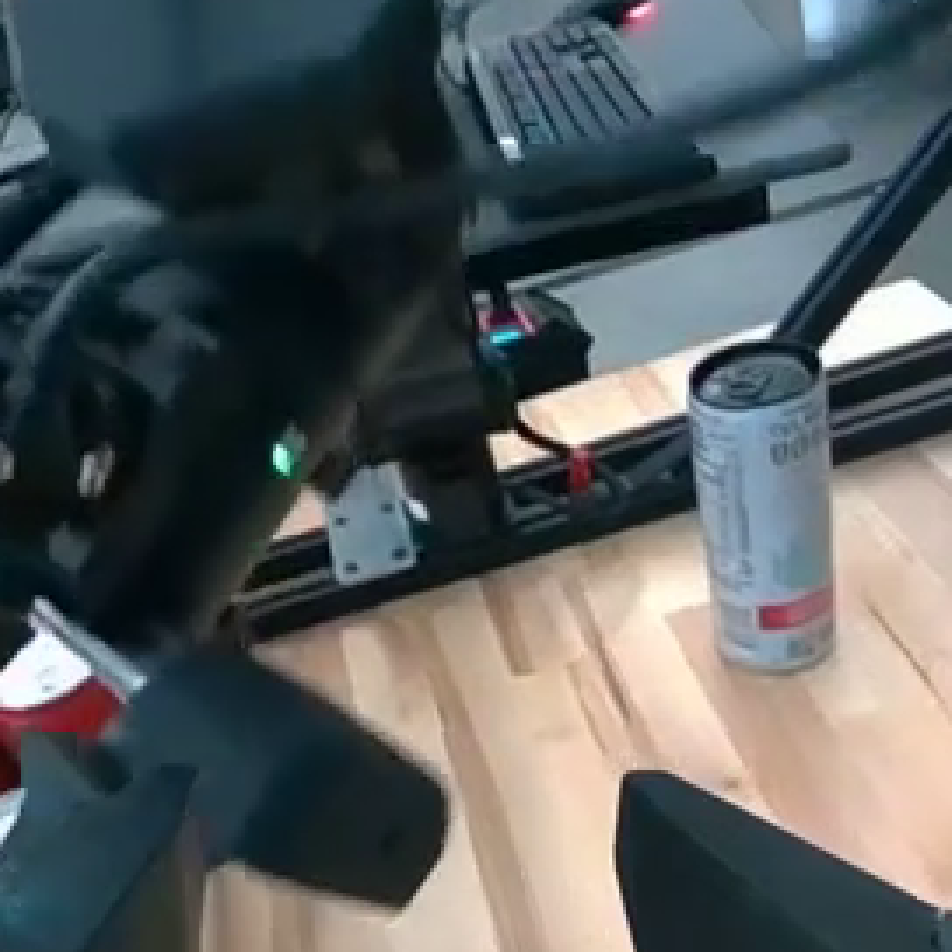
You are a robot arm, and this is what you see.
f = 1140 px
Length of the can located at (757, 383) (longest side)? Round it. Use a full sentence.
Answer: Measured along its longest side, the can located at (757, 383) is about 6 inches.
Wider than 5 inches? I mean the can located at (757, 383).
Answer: nope
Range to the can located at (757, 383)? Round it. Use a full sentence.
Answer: The can located at (757, 383) has a depth from the camera of 19 inches.
